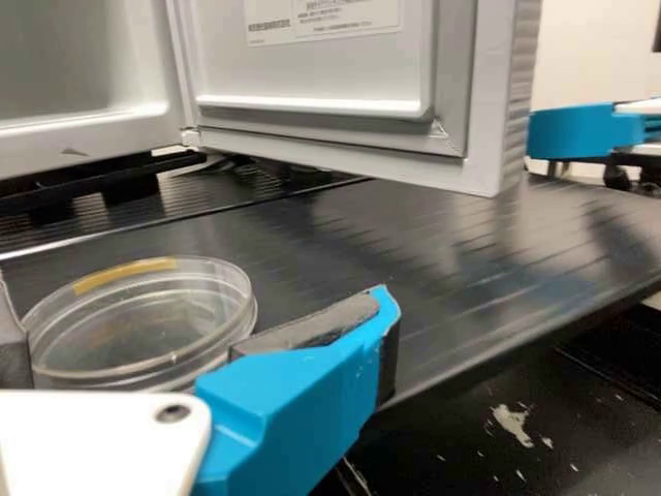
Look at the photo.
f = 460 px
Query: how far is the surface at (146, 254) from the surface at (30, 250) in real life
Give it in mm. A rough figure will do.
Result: 84
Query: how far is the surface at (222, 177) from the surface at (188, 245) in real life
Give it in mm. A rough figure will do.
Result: 180
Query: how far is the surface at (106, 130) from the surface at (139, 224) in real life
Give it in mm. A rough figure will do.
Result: 116
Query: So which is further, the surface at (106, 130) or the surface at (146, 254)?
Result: surface at (106, 130)
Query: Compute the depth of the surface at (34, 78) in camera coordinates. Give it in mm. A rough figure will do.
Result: 574
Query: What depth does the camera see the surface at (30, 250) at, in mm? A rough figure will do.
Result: 309
